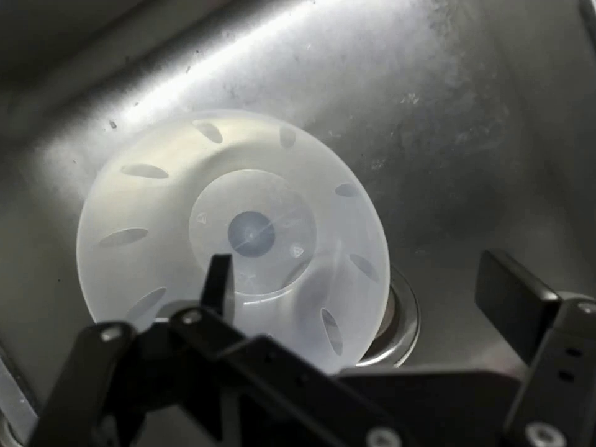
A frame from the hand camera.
measured depth of the point at <121, 234> (cm): 29
which farther the point at <493, 201> or the point at <84, 342>: point at <493, 201>
camera depth of the point at <506, 63> (cm): 30
the point at <465, 293> z-depth (cm): 35
the point at <554, 249> depth value (cm): 33
the point at <236, 108> depth estimate (cm): 33
